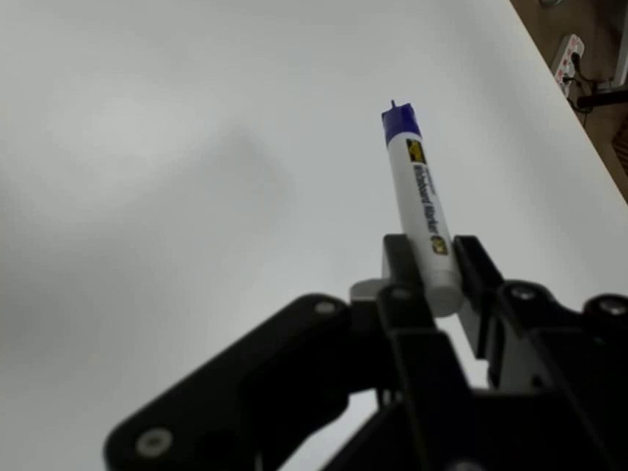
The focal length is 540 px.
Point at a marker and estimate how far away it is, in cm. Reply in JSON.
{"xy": [420, 199], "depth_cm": 17.5}
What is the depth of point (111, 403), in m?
0.281
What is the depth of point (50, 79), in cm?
26.2
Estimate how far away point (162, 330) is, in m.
0.296
